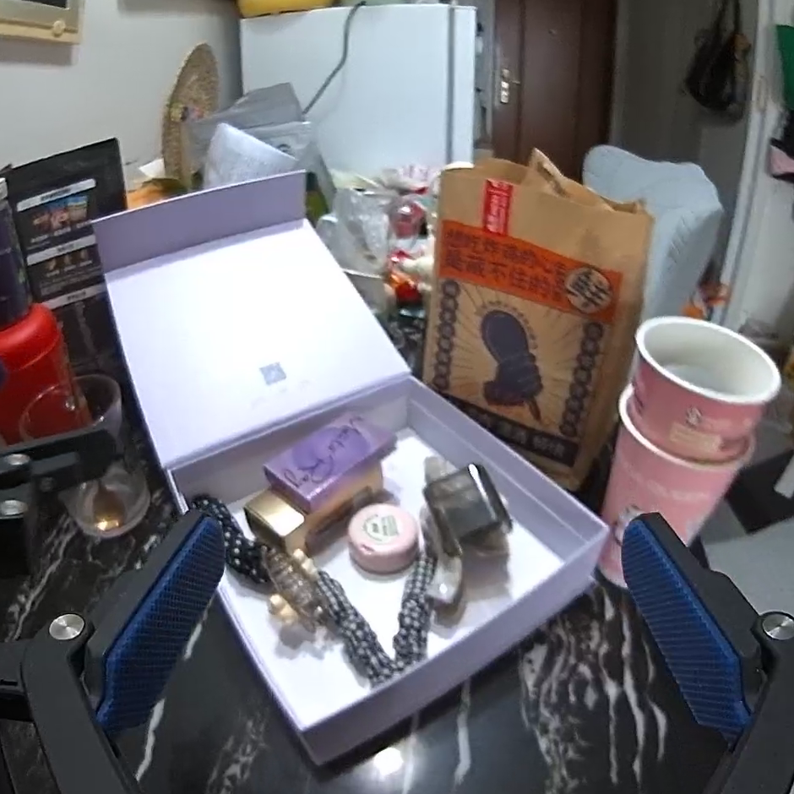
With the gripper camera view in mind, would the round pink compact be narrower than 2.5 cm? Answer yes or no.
no
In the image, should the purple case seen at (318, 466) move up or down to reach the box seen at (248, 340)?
up
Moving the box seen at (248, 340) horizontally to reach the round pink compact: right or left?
right
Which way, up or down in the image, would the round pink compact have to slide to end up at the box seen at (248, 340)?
up
